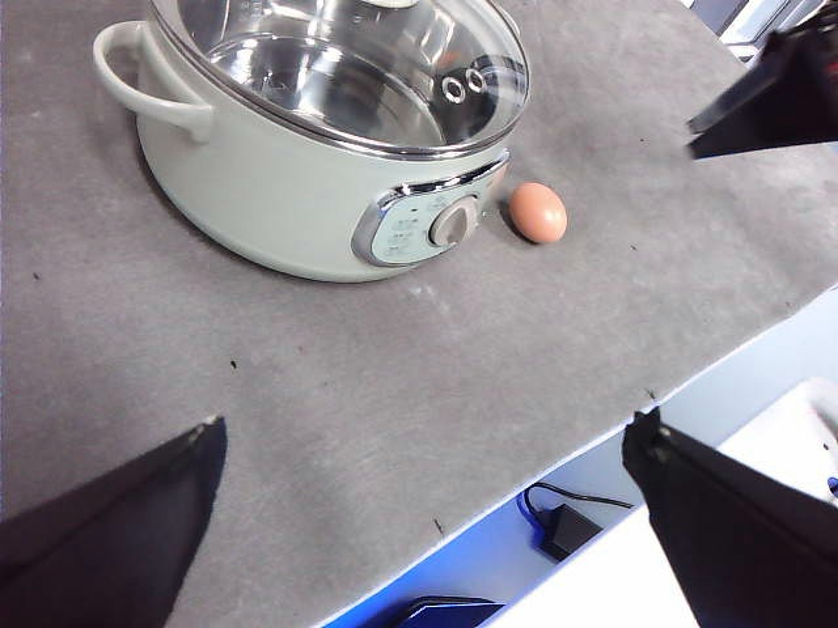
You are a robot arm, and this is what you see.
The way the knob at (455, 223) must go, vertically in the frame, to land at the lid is up.
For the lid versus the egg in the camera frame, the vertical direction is up.
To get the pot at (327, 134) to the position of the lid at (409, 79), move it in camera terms 3.5 cm to the right, 9.1 cm up and 16.1 cm forward.
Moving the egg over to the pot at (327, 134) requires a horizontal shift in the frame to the left.
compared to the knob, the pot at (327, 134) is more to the left in this shot.
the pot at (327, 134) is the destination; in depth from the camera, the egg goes closer
